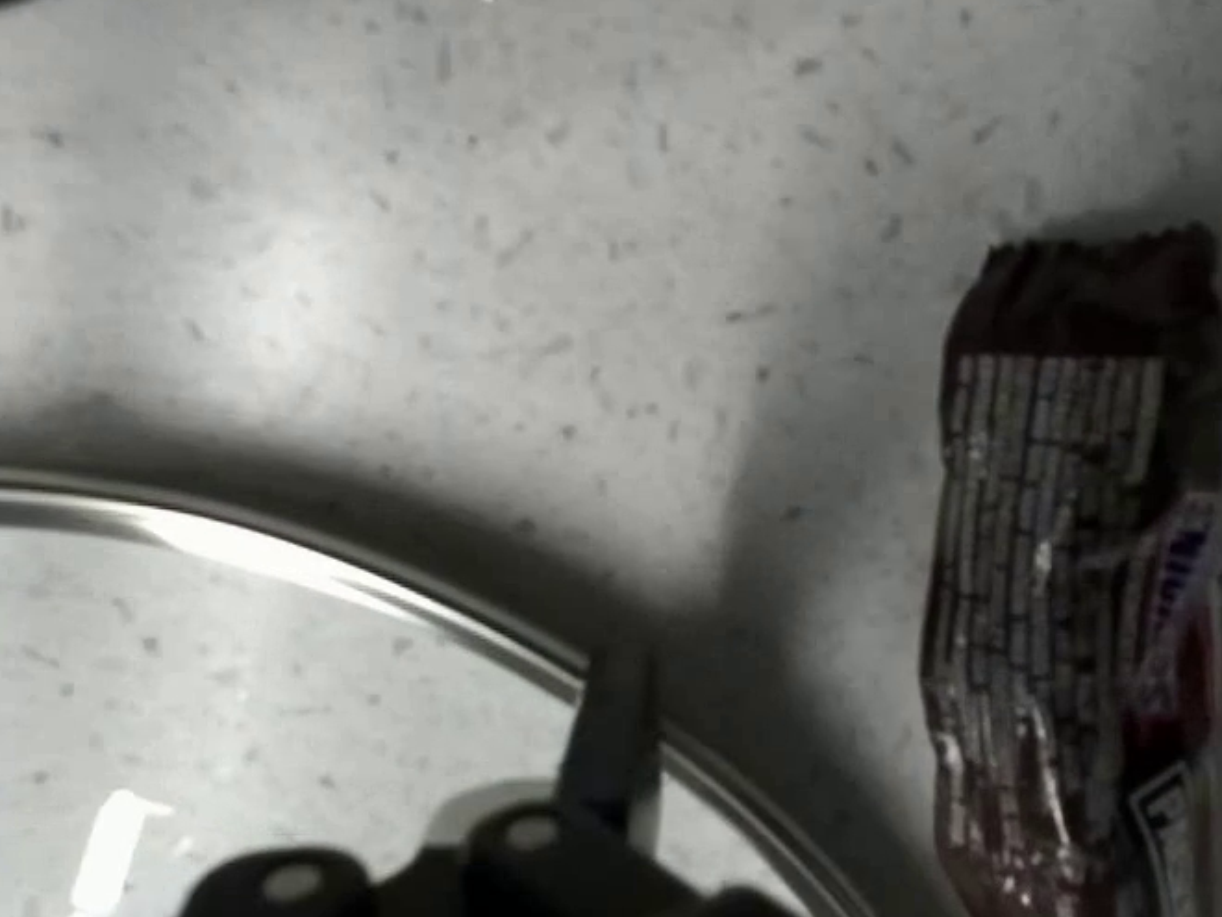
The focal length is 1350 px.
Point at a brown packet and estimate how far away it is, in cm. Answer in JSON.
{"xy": [1072, 671], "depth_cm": 14.6}
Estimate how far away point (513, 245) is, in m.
0.164
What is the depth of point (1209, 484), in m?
0.147
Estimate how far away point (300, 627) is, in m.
0.182
